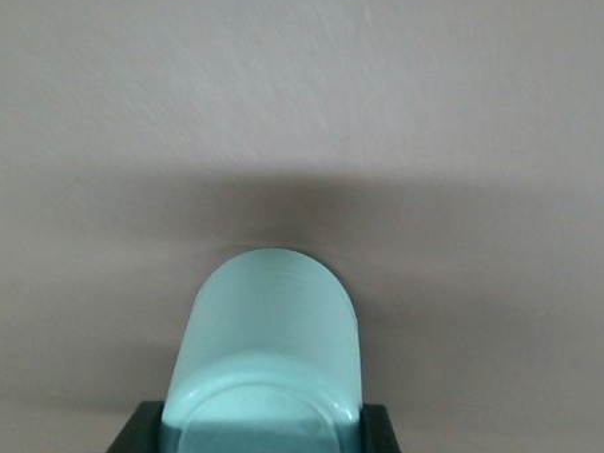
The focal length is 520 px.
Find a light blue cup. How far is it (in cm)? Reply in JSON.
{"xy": [259, 433], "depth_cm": 13.9}
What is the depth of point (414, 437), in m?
0.240
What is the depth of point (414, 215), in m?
0.221
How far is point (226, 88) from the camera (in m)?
0.210
